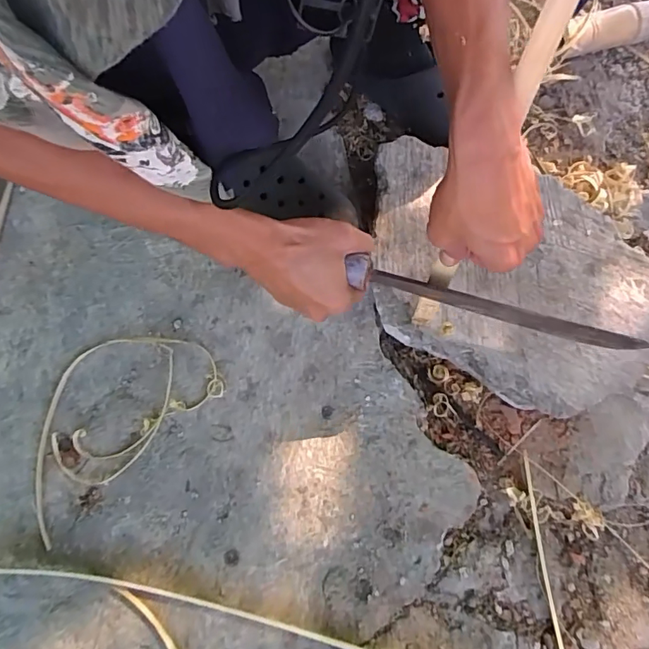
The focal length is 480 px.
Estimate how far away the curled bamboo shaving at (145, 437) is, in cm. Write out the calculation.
Edge pixels: (34, 509), (209, 351)
True span ≈ 25.4 cm
Span in pixels = √((209 − 34)² + (509 − 351)²) = 236 px
Depth = focal length × true span ÷ span in pixels = 480 × 25.4 ÷ 236 = 51.7 cm
